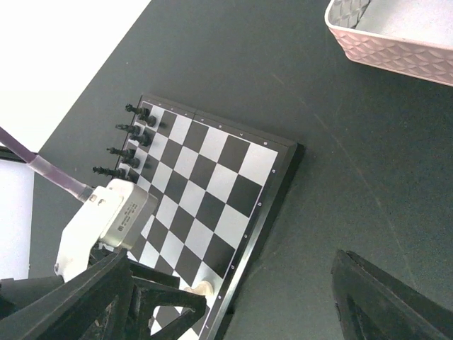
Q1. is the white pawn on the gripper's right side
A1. no

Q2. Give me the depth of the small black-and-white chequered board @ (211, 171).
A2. around 29.1 cm

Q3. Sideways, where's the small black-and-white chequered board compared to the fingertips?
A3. 1.9 cm left

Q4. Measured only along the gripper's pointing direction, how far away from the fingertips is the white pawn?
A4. around 11.5 cm

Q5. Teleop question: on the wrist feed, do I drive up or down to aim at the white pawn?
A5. down

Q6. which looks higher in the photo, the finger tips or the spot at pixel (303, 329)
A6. the finger tips

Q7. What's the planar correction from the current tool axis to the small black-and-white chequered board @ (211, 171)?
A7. 1.9 cm left, then 5.6 cm down

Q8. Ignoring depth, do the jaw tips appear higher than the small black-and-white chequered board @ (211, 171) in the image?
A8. no

